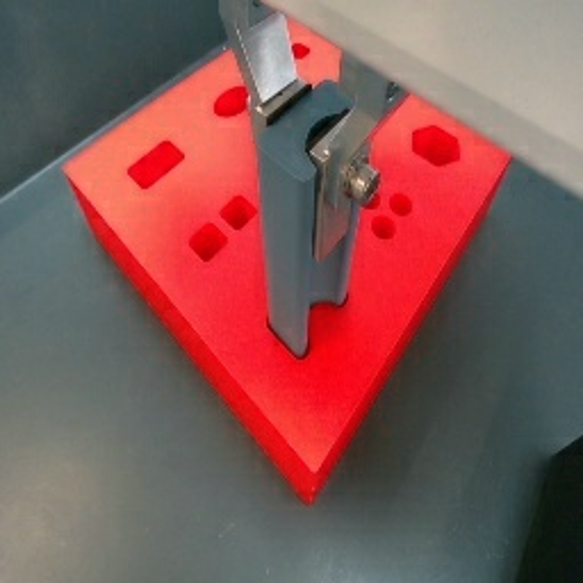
Q1. What's the distance from my viewpoint to point (x=360, y=488)?
(A) 12.4 centimetres (B) 19.4 centimetres
A1. (B) 19.4 centimetres

Q2. camera to point (x=388, y=37) longer than camera to point (x=212, y=456)?
(A) No (B) Yes
A2. (A) No

Q3. If you measured straight from point (x=388, y=37) to point (x=315, y=294) with a ruler, what would you get?
(A) 11.6 centimetres (B) 42.9 centimetres (C) 6.1 centimetres (D) 22.3 centimetres
A3. (A) 11.6 centimetres

Q4. Which is nearest the camera out of point (x=445, y=424) and point (x=315, y=294)?
(A) point (x=315, y=294) (B) point (x=445, y=424)
A4. (A) point (x=315, y=294)

Q5. Please give distance of point (x=445, y=424) from point (x=267, y=536).
(A) 11.3 centimetres (B) 47.8 centimetres (C) 5.5 centimetres (D) 23.3 centimetres
A5. (A) 11.3 centimetres

